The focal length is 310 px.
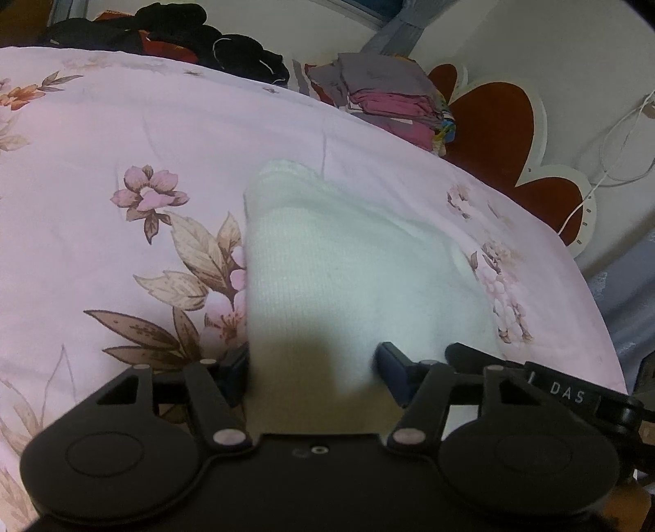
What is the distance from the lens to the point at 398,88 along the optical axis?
1.124 meters

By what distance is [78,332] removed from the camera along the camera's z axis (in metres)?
0.106

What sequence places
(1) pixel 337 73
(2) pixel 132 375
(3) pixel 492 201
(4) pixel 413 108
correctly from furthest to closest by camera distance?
(1) pixel 337 73, (4) pixel 413 108, (3) pixel 492 201, (2) pixel 132 375

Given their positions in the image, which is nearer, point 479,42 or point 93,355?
point 93,355

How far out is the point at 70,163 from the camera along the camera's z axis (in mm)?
144

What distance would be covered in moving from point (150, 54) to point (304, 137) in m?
0.830

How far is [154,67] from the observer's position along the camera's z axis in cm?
25.7

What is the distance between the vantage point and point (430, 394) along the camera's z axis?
8.0cm

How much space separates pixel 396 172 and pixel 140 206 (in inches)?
11.53

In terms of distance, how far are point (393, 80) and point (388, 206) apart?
1226 mm

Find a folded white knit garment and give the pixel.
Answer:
(348, 269)

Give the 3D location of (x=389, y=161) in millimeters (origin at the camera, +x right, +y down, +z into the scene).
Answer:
(87, -147, 360)

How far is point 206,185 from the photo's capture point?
195 millimetres

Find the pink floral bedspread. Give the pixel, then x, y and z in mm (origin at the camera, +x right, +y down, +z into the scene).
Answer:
(122, 172), at (-132, -70, 164)

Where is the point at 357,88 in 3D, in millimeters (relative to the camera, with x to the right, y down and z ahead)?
(160, -814, 1126)

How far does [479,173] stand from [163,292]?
139.9cm

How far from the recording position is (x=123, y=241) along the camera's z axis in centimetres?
14.2

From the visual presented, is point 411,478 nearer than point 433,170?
Yes

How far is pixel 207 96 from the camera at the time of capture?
25.8 centimetres
